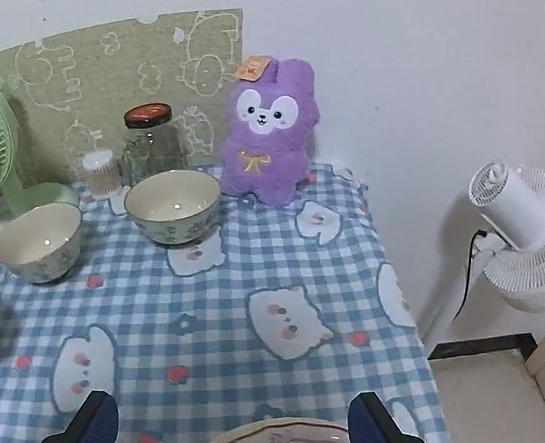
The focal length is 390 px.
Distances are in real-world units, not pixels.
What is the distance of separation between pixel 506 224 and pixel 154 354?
57.5cm

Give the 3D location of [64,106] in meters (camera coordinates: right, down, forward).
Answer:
(-0.336, -0.208, 0.564)

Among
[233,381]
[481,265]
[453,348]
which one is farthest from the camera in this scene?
[453,348]

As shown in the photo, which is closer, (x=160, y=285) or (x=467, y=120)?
(x=160, y=285)

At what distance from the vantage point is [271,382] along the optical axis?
346 millimetres

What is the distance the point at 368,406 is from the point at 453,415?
1190 millimetres

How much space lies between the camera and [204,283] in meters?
0.448

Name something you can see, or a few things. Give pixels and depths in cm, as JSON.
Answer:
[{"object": "white floor fan", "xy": [535, 236], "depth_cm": 56.0}]

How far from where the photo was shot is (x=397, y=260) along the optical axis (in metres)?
0.859

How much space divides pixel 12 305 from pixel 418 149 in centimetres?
71.5

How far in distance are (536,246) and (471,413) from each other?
2.416 feet

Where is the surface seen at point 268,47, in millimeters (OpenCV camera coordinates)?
(-1, -273, 560)

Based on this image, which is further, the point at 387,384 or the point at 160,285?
the point at 160,285

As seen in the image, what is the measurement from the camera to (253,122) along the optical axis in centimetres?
54.0

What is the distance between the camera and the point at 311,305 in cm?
42.9

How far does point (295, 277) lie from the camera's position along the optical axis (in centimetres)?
46.3

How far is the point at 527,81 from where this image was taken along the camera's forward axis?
1.985 feet

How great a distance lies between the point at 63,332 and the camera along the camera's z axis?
0.382m
